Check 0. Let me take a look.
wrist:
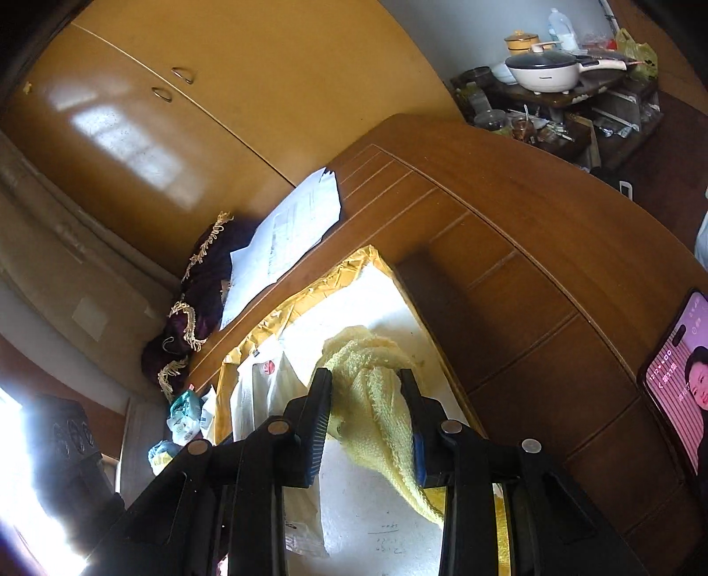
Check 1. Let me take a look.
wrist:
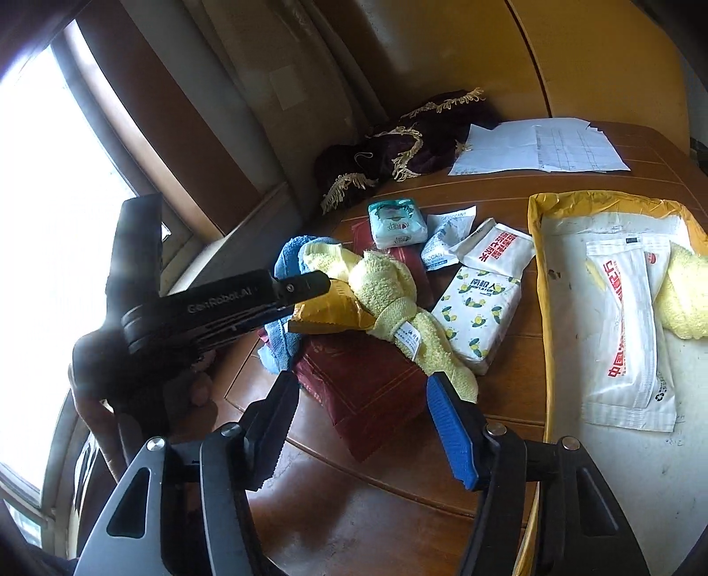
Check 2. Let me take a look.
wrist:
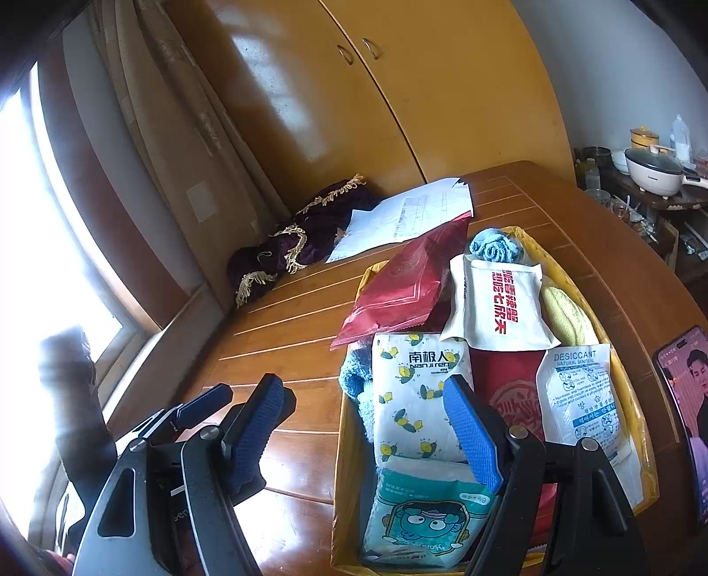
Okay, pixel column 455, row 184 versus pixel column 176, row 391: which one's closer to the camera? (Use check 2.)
pixel column 176, row 391
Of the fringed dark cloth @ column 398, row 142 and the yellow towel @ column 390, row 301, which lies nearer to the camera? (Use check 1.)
yellow towel
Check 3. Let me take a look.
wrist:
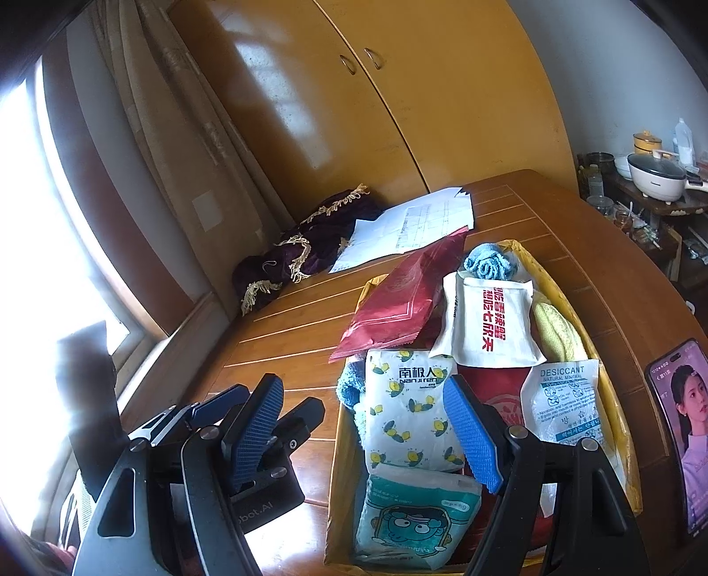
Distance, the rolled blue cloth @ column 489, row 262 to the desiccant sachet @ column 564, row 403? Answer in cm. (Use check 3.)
12.1
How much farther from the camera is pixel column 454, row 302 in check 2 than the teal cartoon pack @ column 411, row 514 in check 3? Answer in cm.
5.2
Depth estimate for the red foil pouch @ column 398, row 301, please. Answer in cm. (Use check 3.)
19.5
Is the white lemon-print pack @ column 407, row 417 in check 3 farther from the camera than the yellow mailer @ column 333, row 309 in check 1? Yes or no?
No.
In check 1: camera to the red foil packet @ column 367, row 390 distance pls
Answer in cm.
16.6
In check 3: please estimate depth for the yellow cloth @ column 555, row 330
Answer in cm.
15.3
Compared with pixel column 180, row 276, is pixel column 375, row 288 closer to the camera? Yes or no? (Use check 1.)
Yes.
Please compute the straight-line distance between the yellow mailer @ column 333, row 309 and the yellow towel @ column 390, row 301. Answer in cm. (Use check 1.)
4.2
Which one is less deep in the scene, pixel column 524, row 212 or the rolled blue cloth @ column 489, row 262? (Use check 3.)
rolled blue cloth @ column 489, row 262
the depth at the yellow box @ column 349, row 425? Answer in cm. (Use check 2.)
17.1
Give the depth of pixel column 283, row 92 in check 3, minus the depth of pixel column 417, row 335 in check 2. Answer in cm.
39.5
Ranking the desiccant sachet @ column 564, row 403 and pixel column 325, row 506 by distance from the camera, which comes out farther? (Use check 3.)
pixel column 325, row 506
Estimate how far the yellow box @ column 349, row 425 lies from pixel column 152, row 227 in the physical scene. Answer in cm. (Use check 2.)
57.7
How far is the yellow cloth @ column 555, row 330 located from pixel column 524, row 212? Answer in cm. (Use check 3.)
31.5
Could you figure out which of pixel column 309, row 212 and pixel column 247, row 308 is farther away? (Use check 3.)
pixel column 309, row 212
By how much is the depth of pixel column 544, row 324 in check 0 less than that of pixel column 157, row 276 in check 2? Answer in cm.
31.5
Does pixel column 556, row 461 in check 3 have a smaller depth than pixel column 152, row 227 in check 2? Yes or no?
Yes.
